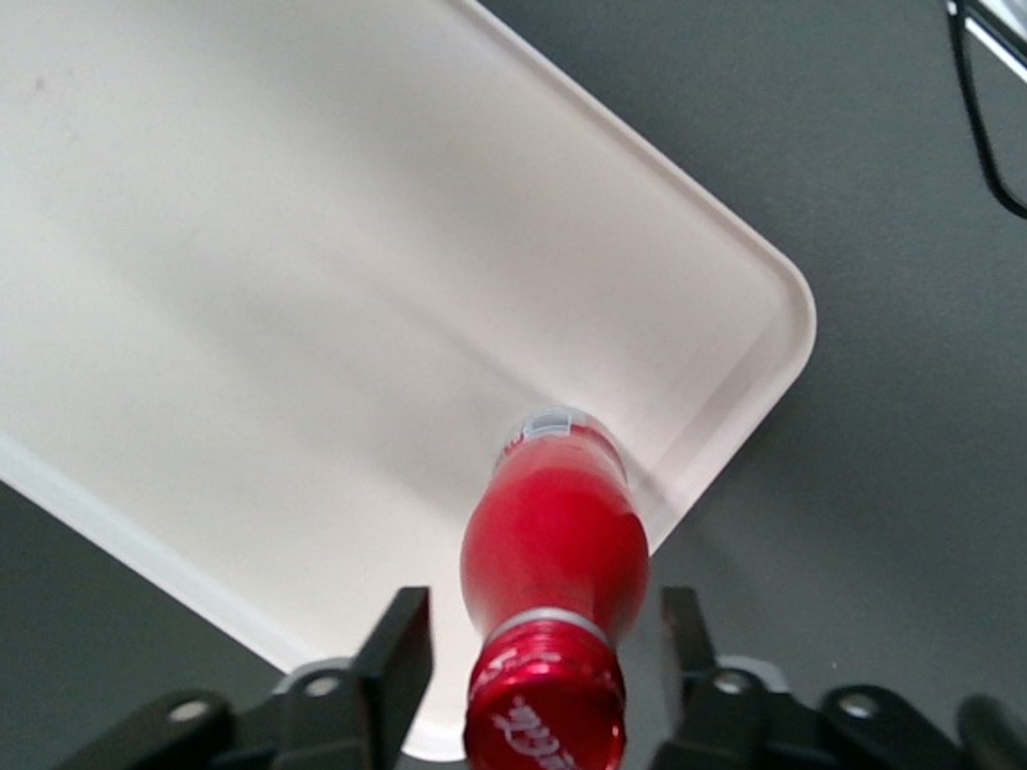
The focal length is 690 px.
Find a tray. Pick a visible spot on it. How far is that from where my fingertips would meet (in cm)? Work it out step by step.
Where the fingertips would meet: at (536, 620), depth ≈ 15.5 cm
Tray: at (267, 258), depth ≈ 27.1 cm
Forward = object depth - fingertip depth = 27.1 - 15.5 = 11.6 cm
Right of the fingertips ≈ -11.4 cm
Down from the fingertips ≈ -10.3 cm
Distance = √(forward² + right² + down²) = √(11.6² + (-11.4)² + (-10.3)²) = 19.3 cm
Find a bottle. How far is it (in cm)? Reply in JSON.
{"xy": [554, 552], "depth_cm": 15.8}
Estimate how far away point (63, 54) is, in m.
0.259
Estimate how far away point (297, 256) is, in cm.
27.1
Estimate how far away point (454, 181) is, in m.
0.270
